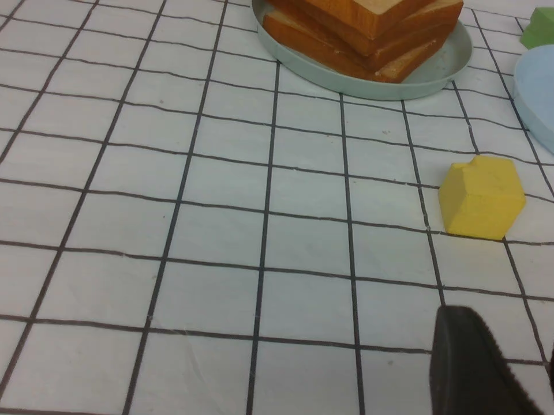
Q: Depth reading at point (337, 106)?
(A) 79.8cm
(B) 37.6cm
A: B
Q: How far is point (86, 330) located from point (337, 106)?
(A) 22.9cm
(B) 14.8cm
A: A
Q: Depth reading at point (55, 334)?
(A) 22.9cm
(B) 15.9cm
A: A
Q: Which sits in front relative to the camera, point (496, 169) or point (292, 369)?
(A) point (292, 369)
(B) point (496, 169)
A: A
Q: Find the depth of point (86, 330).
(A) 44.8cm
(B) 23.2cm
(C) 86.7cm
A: B
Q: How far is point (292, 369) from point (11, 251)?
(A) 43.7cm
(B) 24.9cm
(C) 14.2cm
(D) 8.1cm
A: C
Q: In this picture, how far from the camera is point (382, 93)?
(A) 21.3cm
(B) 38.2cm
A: B
